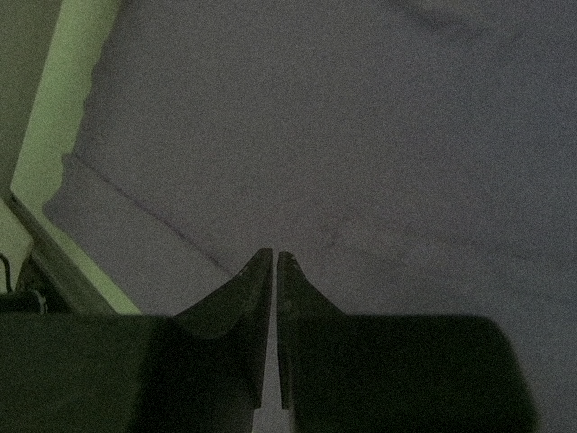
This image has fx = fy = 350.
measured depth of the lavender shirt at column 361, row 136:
26.0 centimetres
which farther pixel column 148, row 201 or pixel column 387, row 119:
Pixel column 148, row 201
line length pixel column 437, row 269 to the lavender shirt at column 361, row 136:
10.9 centimetres
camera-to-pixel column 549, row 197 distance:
19.4 centimetres
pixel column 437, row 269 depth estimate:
22.2 centimetres
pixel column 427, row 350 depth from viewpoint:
3.3 centimetres
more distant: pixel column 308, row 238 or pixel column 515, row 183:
Pixel column 308, row 238
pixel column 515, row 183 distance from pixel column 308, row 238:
14.2 centimetres
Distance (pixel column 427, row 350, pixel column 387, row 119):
24.0 centimetres
